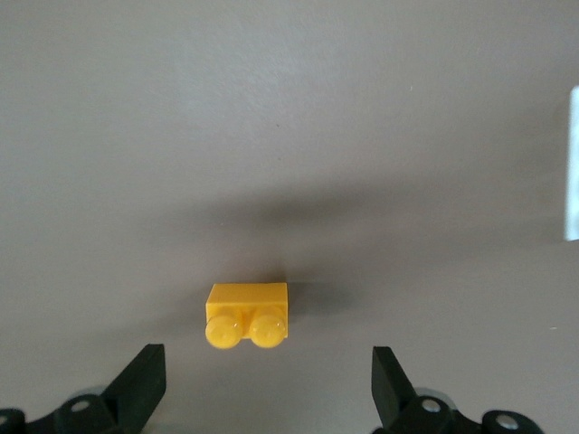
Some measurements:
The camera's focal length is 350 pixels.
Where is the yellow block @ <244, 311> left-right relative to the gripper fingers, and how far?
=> 2.6 centimetres left
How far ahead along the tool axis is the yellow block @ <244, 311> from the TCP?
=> Approximately 10.2 centimetres
